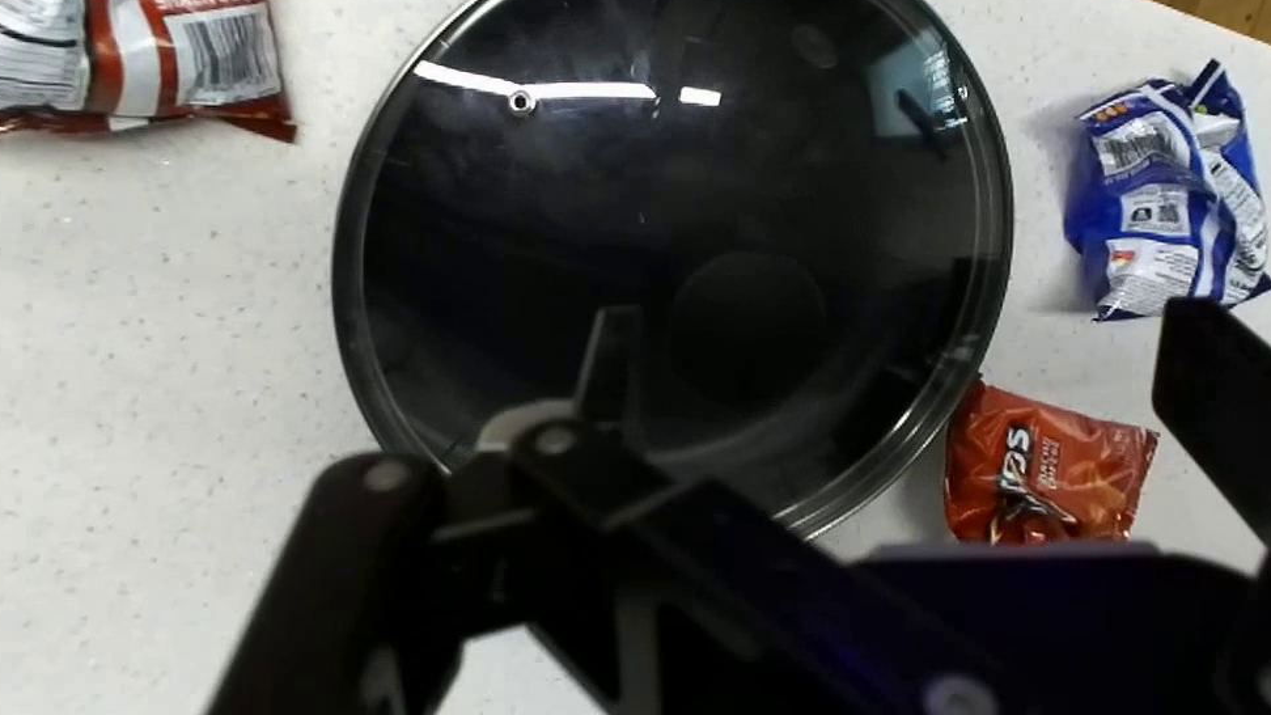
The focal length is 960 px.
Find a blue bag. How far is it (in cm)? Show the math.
Pixel: (1164, 221)
Endpoints: (1064, 216), (1256, 176)
Span in the image = √((1256 - 1064)² + (216 - 176)²) = 196 px
Actual span ≈ 10.0 cm
Depth = focal length · actual span / span in the image = 960 · 10.0 / 196 = 49.0 cm
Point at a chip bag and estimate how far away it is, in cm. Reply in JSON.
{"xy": [1047, 468], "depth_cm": 50.7}
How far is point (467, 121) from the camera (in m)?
0.35
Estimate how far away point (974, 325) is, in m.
0.44
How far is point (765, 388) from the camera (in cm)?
34.4
